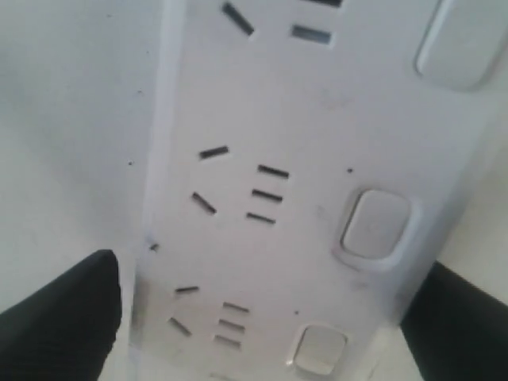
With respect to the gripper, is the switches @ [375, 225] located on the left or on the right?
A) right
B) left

A)

